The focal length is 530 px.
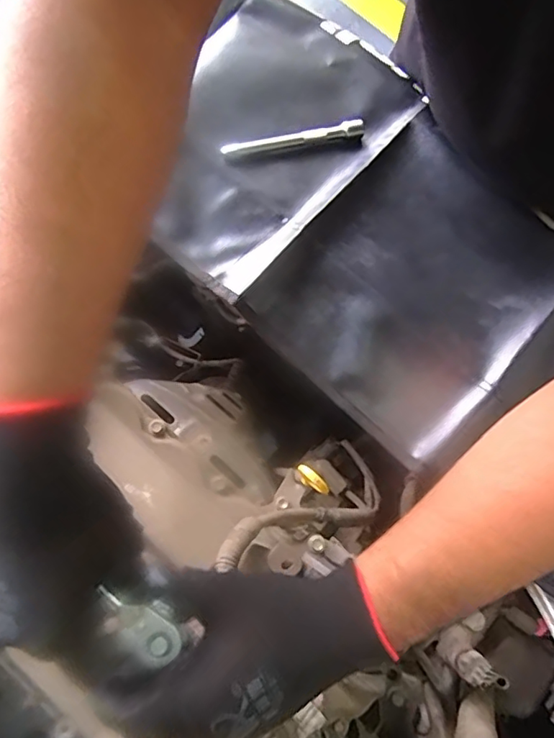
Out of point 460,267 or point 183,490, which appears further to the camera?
point 460,267

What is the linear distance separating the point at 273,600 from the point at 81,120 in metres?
0.273

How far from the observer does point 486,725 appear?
1.591ft

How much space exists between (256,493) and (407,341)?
0.235m

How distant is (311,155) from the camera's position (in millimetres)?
553

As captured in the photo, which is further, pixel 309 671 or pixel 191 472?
pixel 191 472

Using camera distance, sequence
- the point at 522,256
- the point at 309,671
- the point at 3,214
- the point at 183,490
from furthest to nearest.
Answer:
1. the point at 522,256
2. the point at 183,490
3. the point at 309,671
4. the point at 3,214

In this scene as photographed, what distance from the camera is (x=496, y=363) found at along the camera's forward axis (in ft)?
1.636

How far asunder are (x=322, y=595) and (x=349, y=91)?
500mm

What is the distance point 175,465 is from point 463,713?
36.4 cm

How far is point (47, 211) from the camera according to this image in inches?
9.27

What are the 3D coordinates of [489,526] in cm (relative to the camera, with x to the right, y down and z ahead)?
(11.7, 8.7, 29.3)

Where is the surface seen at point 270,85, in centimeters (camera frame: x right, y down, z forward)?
(-0.7, -30.3, 57.0)

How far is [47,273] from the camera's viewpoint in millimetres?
240

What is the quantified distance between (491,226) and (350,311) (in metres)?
0.173

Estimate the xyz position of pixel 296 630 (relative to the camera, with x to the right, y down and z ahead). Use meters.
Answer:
(0.011, 0.145, 0.297)

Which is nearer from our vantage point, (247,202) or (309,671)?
(309,671)

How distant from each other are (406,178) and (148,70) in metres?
0.361

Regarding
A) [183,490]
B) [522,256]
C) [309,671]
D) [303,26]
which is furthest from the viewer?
[303,26]

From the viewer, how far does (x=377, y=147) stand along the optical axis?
55.1 cm

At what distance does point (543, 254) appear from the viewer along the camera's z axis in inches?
20.78

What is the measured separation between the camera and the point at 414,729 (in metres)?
0.571

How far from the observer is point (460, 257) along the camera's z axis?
53.4 centimetres
